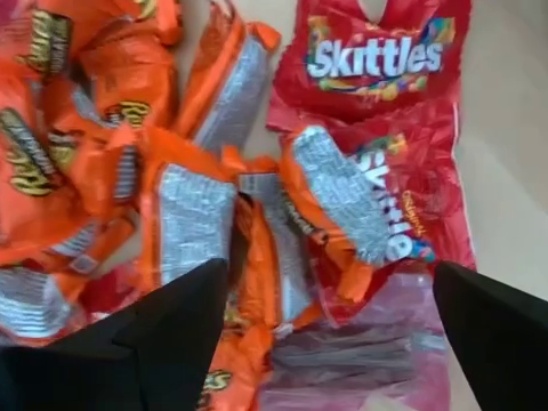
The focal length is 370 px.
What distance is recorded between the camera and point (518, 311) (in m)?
0.070

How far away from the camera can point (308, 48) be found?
0.147m

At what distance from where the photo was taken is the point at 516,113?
14.8cm

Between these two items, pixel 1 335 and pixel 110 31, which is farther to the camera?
pixel 1 335

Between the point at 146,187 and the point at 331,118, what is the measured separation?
77 millimetres

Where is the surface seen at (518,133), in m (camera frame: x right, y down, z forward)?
(0.103, -0.031, 0.148)

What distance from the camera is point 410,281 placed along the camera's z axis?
15.5 cm

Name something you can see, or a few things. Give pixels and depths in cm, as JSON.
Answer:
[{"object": "red packet", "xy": [383, 57], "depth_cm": 13.5}]

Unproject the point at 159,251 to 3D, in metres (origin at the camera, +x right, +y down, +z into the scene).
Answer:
(-0.043, 0.017, 0.141)

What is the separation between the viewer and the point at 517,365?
69 millimetres

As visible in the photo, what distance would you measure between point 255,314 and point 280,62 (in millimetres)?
104

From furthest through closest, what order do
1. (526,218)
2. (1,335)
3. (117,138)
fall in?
(1,335), (526,218), (117,138)

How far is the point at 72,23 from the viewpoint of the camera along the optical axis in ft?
0.459

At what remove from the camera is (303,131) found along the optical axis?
0.129 metres

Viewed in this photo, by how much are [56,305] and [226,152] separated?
0.308ft

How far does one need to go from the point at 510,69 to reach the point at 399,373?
0.451ft

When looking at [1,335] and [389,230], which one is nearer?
[389,230]

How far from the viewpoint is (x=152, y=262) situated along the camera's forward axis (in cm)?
14.2
